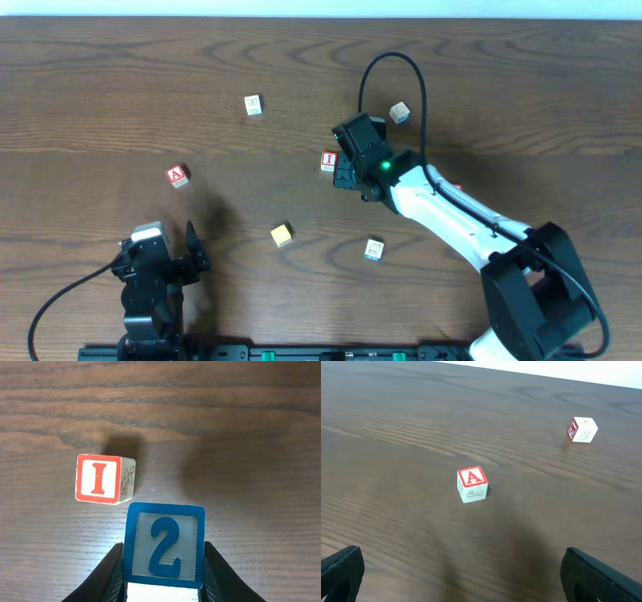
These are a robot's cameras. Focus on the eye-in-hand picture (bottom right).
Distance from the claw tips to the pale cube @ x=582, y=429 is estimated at 33 cm.
